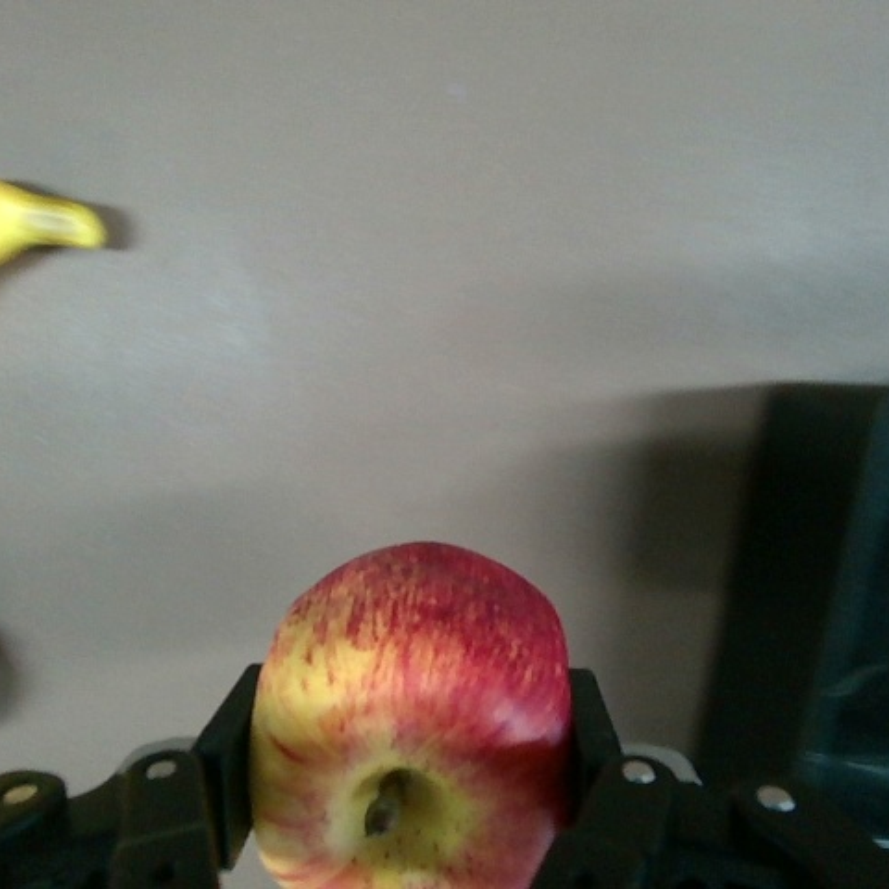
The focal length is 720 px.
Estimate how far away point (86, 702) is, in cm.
33.4
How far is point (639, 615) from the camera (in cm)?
33.0
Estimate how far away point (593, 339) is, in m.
0.306
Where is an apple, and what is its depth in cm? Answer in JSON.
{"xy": [413, 708], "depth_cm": 11.5}
